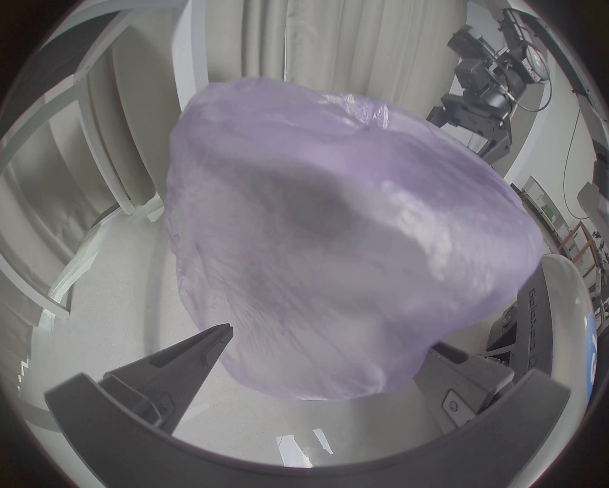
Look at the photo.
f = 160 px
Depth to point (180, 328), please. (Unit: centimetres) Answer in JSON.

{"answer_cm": 19.6}

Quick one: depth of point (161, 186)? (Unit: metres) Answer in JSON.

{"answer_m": 0.277}

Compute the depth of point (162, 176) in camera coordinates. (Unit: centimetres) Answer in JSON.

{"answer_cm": 26.9}

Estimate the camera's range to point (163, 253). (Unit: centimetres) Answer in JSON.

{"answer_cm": 26.8}

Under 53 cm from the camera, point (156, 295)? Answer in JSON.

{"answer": true}

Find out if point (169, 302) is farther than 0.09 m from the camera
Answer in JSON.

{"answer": true}

